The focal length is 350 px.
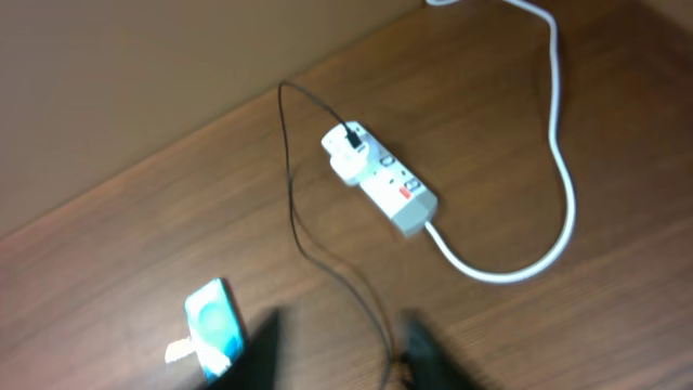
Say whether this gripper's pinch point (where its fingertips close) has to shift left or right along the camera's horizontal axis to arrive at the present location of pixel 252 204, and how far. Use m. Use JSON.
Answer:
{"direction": "left", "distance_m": 0.148}

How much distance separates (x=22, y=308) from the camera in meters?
0.628

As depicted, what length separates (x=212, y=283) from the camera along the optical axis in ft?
1.730

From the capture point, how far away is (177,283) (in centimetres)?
55.6

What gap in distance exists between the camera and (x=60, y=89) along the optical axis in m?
0.533

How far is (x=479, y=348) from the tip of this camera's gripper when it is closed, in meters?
0.375

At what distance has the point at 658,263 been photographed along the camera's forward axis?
38.7 cm

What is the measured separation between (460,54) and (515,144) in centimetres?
19.2

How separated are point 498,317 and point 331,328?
206 mm

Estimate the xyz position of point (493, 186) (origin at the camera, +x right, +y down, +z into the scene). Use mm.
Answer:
(204, -10, 475)

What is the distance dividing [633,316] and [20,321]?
923 mm

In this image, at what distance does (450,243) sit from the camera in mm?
461

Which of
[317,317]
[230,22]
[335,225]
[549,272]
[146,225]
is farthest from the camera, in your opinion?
[146,225]

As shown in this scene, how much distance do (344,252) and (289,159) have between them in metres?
0.194

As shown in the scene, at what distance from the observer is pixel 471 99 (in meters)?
0.540

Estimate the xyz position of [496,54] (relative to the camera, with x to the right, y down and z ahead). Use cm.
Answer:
(24.7, -22.4, 56.1)

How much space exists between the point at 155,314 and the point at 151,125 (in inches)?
13.27

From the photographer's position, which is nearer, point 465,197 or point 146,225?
point 465,197

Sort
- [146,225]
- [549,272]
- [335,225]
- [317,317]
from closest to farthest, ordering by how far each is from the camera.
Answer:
1. [549,272]
2. [317,317]
3. [335,225]
4. [146,225]

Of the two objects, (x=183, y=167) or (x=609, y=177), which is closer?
(x=609, y=177)

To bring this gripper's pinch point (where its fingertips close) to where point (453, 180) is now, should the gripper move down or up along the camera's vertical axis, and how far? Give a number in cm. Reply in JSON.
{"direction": "up", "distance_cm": 5.4}

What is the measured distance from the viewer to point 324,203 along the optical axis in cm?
53.9

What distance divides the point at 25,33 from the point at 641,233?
2.662ft

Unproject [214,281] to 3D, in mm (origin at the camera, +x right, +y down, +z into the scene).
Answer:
(-193, 131, 528)

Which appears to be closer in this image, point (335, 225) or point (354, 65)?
point (335, 225)

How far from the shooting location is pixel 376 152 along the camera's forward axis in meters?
0.491

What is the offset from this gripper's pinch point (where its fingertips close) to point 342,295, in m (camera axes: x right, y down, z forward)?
(0.000, 0.101, 0.378)
